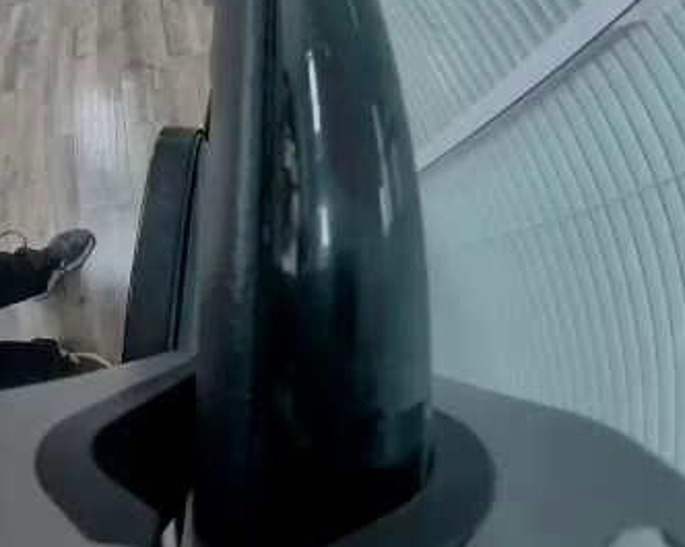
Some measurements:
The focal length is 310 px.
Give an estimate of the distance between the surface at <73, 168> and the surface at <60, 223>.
0.216 m
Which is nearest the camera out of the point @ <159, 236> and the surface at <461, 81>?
the surface at <461, 81>
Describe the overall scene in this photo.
A large, glossy dark object with a rounded side rises through the middle of the view, with grey gripper parts around its base. To the right is a pale surface with many ridges or slats, and to the left is a wood-look floor where someone's legs and shoes are partly visible.
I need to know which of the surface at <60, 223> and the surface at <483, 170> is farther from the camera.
the surface at <60, 223>
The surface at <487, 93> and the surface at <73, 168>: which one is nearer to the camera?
the surface at <487, 93>
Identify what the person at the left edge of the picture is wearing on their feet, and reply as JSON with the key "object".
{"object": "shoes"}
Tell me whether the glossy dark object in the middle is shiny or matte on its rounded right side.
It is shiny, with bright reflections on it.
